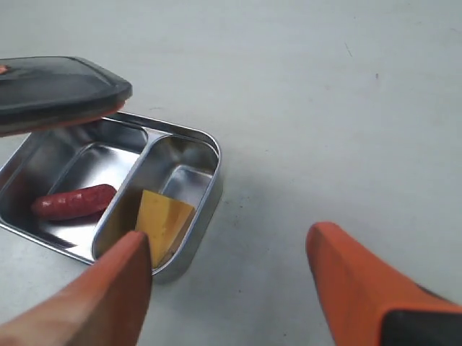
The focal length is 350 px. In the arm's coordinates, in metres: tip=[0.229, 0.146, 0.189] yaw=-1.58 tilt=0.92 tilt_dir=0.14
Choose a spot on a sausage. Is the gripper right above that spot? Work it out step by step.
Sausage: at (73, 202)
Going straight down, the gripper lands at: (274, 329)
Error right in the picture ≈ -0.196 m
Error up in the picture ≈ 0.117 m
Picture right, in the arm's axes = (cos(yaw), sin(yaw)) = (cos(-1.58), sin(-1.58)) = (-0.009, -1.000)
Picture up, in the arm's axes = (-sin(yaw), cos(yaw)) = (1.000, -0.009)
Move = error right * picture right + error up * picture up = -0.196 * (-0.009, -1.000) + 0.117 * (1.000, -0.009) = (0.119, 0.195) m
Target = tip + move = (0.229, 0.146) + (0.119, 0.195) = (0.348, 0.341) m
Length of the move = sqrt(0.119^2 + 0.195^2) = 0.228 m
Lined up (within 0.02 m)? 0.228 >= 0.02, so no
